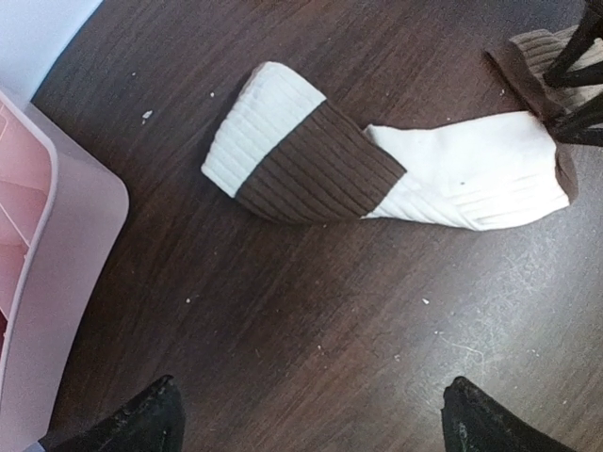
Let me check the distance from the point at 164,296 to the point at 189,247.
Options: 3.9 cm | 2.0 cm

3.9 cm

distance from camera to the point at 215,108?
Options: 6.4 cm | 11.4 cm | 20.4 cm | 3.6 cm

20.4 cm

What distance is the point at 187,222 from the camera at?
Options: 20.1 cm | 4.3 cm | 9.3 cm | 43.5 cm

20.1 cm

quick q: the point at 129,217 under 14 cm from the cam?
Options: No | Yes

No

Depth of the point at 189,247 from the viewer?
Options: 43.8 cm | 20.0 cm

20.0 cm

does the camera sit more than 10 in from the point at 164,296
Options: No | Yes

No

